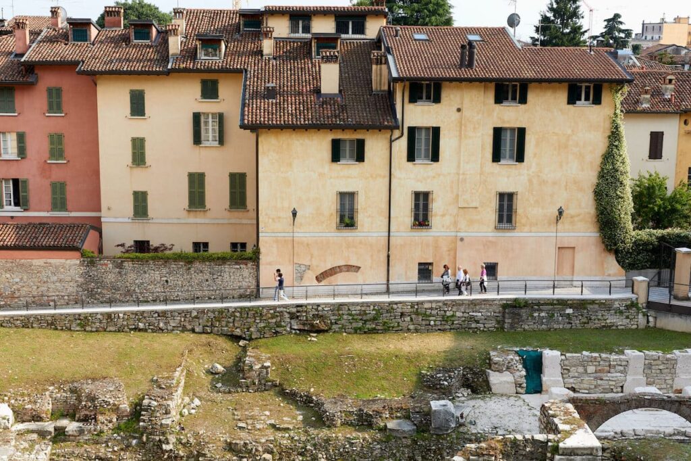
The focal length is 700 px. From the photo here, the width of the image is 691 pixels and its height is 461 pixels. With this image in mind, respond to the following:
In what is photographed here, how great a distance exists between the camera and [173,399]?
26078 millimetres

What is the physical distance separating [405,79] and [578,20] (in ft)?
133

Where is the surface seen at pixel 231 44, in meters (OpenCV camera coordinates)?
(-6.63, -10.73, 40.28)

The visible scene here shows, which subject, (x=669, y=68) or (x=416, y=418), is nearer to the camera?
(x=416, y=418)

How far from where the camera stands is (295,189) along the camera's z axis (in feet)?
115

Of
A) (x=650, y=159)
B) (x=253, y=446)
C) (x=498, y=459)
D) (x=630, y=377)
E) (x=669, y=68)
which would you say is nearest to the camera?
(x=498, y=459)

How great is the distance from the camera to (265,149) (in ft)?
114

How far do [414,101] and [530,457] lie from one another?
19477 mm

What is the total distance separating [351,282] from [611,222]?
13818mm

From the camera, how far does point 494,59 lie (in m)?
36.0

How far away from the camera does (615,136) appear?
35875mm

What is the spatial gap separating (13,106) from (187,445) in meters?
24.9

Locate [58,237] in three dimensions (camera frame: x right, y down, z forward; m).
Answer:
(-14.48, 0.36, 35.06)

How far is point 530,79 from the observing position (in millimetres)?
34469

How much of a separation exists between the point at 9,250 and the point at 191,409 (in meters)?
14.2

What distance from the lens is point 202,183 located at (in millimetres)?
39375

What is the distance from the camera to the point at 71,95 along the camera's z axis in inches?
1572

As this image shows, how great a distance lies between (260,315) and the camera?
33.2 meters

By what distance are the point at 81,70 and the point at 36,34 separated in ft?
25.8

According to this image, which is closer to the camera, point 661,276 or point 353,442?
point 353,442

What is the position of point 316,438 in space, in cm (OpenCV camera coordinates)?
(-106, 749, 2511)

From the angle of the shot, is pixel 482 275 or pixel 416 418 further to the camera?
pixel 482 275

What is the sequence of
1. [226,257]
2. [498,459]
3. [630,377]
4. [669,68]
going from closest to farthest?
[498,459] < [630,377] < [226,257] < [669,68]
